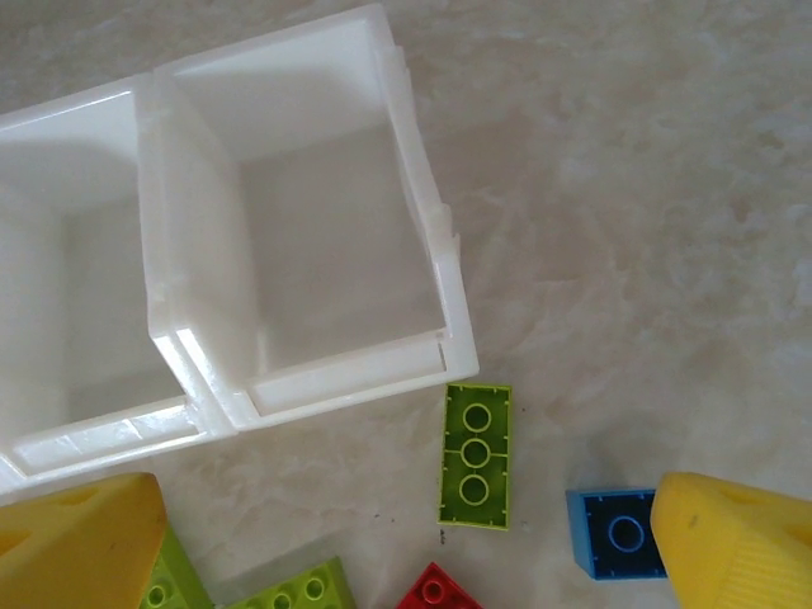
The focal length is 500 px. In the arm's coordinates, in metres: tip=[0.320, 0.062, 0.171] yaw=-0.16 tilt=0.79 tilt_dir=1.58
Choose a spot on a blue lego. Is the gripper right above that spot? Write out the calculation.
Blue lego: pixel (615, 534)
Where the gripper would land: (457, 486)
Gap right in the picture ≈ 0.063 m
Gap up in the picture ≈ -0.019 m
Picture right, in the arm's axes = (cos(yaw), sin(yaw)) = (cos(-0.16), sin(-0.16)) = (0.987, -0.159)
Picture up, in the arm's axes = (-sin(yaw), cos(yaw)) = (0.159, 0.987)
Move = gap right × picture right + gap up × picture up = 0.063 × (0.987, -0.159) + (-0.019) × (0.159, 0.987) = (0.059, -0.029) m
Target = tip + move = (0.320, 0.062) + (0.059, -0.029) = (0.379, 0.033) m
Length of the move = √(0.059² + (-0.029)²) = 0.066 m
Lined up (within 0.02 m)? 0.066 ≥ 0.02, so no
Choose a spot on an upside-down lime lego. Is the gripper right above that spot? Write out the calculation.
Upside-down lime lego: pixel (478, 454)
Where the gripper would land: (457, 486)
Gap right in the picture ≈ 0.010 m
Gap up in the picture ≈ 0.014 m
Picture right, in the arm's axes = (cos(yaw), sin(yaw)) = (cos(-0.16), sin(-0.16)) = (0.987, -0.159)
Picture up, in the arm's axes = (-sin(yaw), cos(yaw)) = (0.159, 0.987)
Move = gap right × picture right + gap up × picture up = 0.010 × (0.987, -0.159) + 0.014 × (0.159, 0.987) = (0.012, 0.012) m
Target = tip + move = (0.320, 0.062) + (0.012, 0.012) = (0.332, 0.074) m
Length of the move = √(0.012² + 0.012²) = 0.017 m
Lined up (within 0.02 m)? 0.017 < 0.02, so yes
